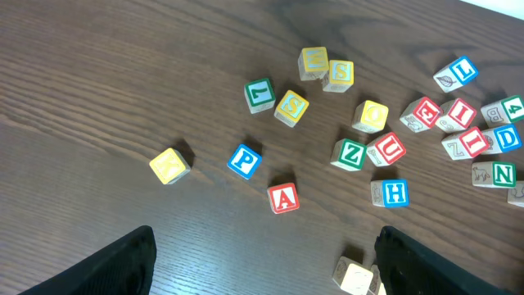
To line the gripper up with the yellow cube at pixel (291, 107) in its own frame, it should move 33 mm right and 24 mm down.
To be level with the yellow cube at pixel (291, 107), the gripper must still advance 232 mm.
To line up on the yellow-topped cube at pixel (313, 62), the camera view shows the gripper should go up.
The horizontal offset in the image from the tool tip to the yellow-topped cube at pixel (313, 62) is 61 mm right.
